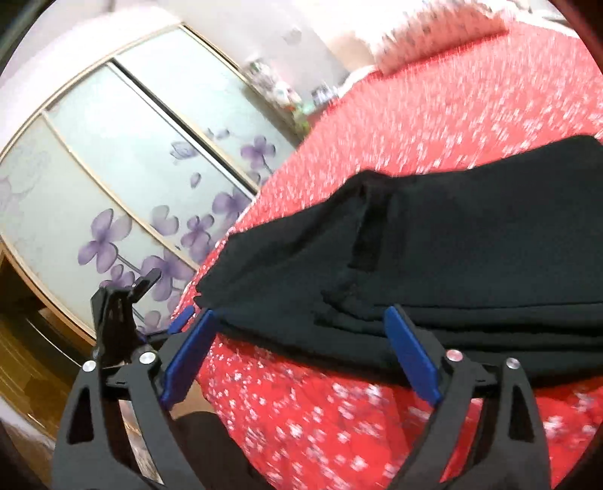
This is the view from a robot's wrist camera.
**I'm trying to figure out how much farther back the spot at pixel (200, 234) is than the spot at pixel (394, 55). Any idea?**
34.5 inches

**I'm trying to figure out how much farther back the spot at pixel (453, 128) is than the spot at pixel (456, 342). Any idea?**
6.5 inches

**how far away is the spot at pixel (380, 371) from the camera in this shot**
5.1 inches

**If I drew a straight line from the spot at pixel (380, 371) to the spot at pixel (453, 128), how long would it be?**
14.3 inches

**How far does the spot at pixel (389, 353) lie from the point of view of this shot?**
5.2 inches

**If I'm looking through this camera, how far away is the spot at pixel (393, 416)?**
4.3 inches

